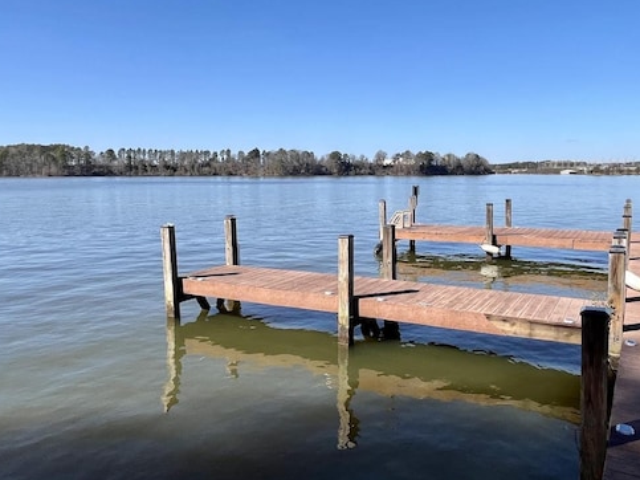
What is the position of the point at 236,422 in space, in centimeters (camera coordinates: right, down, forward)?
(-116, 256, 732)

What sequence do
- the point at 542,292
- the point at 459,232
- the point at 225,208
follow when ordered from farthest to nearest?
the point at 225,208, the point at 459,232, the point at 542,292

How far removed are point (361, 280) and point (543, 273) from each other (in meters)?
9.09

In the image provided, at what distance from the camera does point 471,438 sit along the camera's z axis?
6672 mm

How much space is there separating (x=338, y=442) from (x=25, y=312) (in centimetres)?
1004

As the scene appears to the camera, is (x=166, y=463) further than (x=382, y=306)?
No

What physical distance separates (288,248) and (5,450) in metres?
16.6

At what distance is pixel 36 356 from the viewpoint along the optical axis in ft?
33.4

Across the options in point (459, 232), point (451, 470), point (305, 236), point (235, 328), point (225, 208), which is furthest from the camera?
point (225, 208)

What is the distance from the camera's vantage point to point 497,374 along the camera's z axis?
347 inches

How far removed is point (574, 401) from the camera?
25.4 feet

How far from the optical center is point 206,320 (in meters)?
12.6

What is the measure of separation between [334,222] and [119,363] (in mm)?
25168

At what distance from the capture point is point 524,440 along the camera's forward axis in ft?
21.5

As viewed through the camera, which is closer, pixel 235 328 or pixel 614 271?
pixel 614 271

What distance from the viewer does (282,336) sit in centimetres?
1129

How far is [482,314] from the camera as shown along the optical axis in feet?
27.1

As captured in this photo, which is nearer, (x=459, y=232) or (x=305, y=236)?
(x=459, y=232)

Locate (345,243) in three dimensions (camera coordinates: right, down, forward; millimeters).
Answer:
(487, 61, 9594)

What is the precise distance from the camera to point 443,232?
2022 centimetres

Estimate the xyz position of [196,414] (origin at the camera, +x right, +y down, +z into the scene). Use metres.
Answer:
(-1.79, 2.54, 7.65)

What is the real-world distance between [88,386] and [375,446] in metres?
4.99

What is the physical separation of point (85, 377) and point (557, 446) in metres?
7.52
